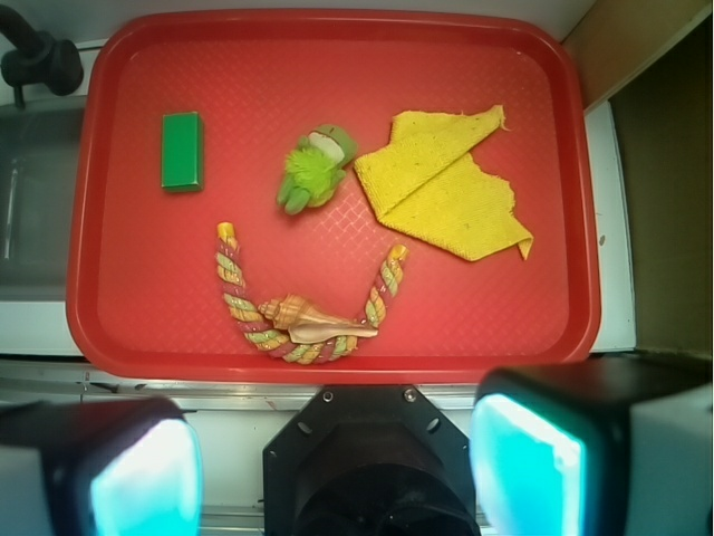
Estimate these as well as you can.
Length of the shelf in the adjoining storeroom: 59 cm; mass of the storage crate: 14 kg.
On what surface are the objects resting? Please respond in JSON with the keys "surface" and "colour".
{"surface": "tray", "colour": "red"}
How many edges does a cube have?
A cube has twelve edges.
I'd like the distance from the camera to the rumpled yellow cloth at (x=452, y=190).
30.1 cm
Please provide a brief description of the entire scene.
The photograph looks down on several separate items, including a green block, a fuzzy green toy, a yellow cloth, a seashell and a curved length of twisted rope. The shell lies against the rope, while the other items are spread apart. Parts of dark equipment with bright cyan areas appear along the lower edge.
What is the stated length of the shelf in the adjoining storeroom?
59 cm
